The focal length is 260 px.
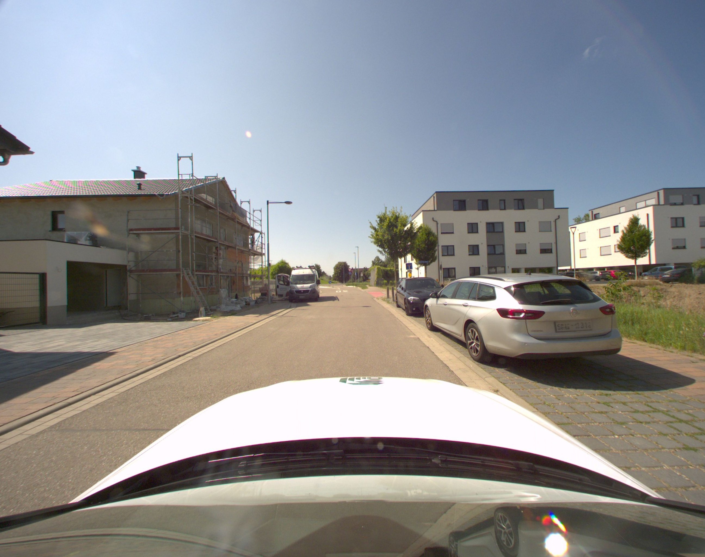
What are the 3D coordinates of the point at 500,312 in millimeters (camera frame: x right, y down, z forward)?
(2081, 509, 3826)

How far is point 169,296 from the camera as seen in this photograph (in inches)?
542

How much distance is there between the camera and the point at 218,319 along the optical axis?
1036cm

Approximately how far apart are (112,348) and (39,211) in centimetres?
1442

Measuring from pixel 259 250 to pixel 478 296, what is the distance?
23.2m

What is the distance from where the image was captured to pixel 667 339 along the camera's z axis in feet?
16.1

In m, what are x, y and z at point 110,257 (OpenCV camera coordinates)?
(-11.52, -0.89, 12.29)

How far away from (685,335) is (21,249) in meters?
19.0

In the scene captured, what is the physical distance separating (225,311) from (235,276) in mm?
5139

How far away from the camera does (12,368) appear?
4.67 meters

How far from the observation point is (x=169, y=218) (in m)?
13.8

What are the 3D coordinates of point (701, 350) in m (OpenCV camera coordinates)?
(5.64, 1.19, 4.33)

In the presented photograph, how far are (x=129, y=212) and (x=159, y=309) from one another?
5137 mm

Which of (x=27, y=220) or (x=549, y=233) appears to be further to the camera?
(x=549, y=233)

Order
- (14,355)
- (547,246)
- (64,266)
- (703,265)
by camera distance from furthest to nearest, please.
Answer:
(547,246) → (703,265) → (64,266) → (14,355)

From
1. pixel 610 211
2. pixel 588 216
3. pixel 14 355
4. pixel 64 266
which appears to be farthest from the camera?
pixel 588 216

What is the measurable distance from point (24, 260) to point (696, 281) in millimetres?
43653

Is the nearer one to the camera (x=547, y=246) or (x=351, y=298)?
(x=351, y=298)

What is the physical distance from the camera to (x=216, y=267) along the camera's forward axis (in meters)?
16.7

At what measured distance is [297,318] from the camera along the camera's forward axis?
10457 mm

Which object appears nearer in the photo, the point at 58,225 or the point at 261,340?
the point at 261,340

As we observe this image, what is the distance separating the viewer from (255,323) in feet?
30.6

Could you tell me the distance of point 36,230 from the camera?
44.9 ft
